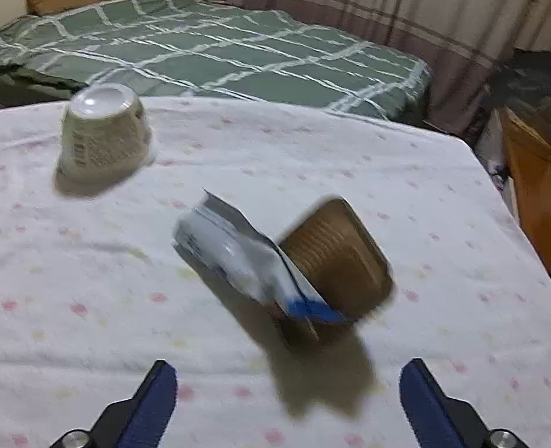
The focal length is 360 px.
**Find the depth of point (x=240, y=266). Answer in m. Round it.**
about 0.20m

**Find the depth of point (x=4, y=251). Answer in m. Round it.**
about 0.20m

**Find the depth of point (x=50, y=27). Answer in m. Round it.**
about 1.39m

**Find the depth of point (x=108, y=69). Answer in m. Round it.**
about 1.00m

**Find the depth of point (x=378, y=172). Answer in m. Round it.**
about 0.36m

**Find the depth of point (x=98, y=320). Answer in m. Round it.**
about 0.18m

